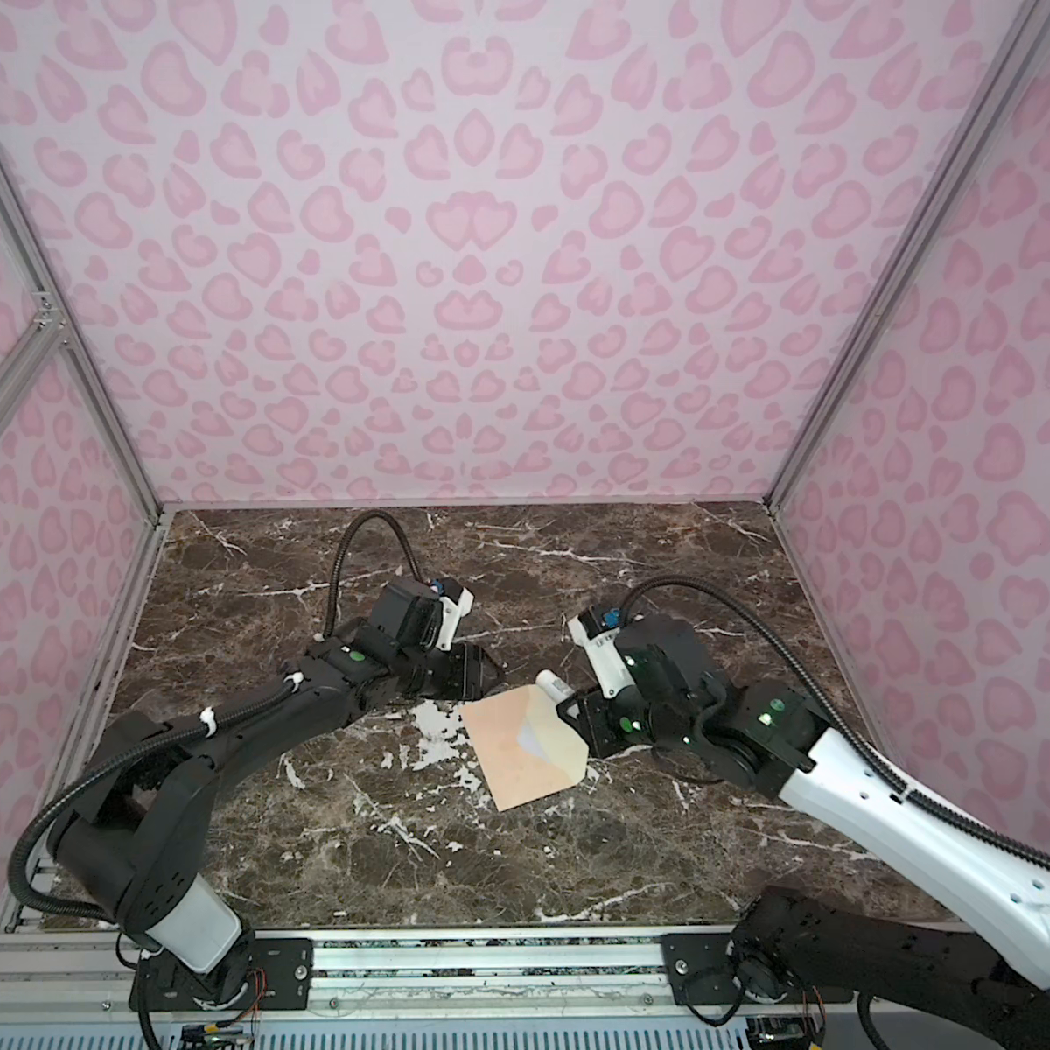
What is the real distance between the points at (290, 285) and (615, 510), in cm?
68.9
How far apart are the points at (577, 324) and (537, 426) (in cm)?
19.6
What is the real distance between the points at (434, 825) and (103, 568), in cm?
71.5
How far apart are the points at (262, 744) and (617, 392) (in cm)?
83.4
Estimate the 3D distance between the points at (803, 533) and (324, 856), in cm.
100.0
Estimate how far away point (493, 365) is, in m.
1.054
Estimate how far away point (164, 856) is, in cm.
44.2
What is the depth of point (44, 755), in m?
0.949
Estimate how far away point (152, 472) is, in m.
1.221
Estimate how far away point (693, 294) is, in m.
0.969
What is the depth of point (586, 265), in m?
0.936
